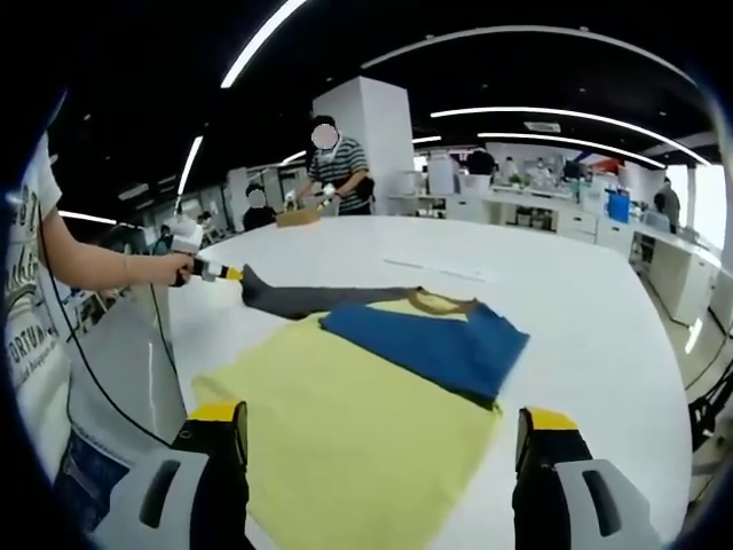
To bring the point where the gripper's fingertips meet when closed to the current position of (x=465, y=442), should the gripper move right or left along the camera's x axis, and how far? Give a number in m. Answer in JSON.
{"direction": "right", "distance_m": 0.070}

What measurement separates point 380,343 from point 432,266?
1.051ft

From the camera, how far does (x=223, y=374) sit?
0.303 meters

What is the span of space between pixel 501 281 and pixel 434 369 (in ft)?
0.999

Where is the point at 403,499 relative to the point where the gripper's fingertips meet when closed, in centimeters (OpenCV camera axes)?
(0.9, 11.4, 2.1)

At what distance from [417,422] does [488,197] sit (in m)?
2.460

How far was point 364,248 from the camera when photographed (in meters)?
0.787

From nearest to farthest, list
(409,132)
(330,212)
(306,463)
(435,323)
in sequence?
(306,463), (435,323), (330,212), (409,132)

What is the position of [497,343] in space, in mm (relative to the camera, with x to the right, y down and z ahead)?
(164, 67, 304)

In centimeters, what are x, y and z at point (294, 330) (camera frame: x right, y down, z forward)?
(-14.1, 6.0, 38.7)

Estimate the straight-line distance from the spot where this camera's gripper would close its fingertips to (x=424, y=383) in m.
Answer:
0.150

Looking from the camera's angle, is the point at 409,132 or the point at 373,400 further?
the point at 409,132

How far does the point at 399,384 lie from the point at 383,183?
3052 mm

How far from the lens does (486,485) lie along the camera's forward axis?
0.144 meters

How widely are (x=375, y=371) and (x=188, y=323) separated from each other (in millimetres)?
498

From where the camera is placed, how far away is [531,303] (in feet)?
1.267

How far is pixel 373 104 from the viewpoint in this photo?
2.516 metres

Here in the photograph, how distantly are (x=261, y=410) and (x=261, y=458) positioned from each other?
6.8cm

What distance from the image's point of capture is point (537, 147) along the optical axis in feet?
12.422

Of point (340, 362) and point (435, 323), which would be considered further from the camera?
point (435, 323)

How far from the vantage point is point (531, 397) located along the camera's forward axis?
0.213 meters

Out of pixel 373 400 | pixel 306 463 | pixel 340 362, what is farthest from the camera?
pixel 340 362

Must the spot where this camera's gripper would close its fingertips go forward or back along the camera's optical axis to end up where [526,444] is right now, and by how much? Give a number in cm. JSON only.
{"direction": "back", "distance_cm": 5.8}

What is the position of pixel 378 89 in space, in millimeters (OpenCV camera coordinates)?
(-8, -2857, 2493)

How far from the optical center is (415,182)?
2.620 m

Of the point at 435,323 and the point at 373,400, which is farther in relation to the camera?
the point at 435,323

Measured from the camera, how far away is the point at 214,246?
1402 mm
